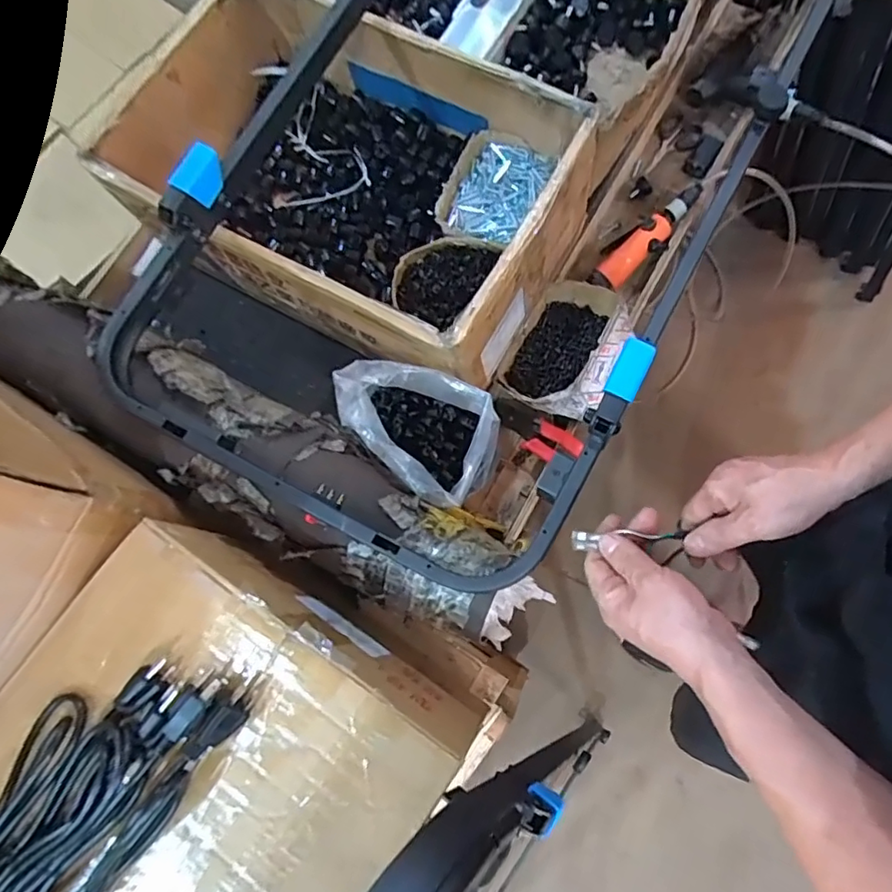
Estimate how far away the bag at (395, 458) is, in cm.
66.8
